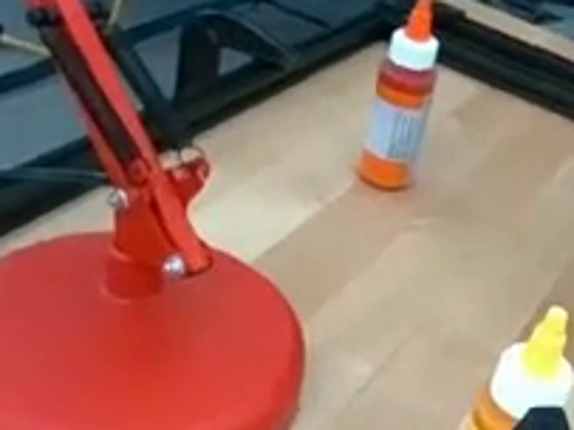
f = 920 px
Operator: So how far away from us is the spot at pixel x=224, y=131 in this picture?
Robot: approximately 0.615m
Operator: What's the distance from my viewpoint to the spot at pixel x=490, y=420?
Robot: approximately 0.316m
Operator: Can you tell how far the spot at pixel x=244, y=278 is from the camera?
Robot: approximately 0.444m
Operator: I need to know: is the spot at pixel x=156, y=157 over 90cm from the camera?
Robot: no
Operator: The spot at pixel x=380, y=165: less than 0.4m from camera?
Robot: no
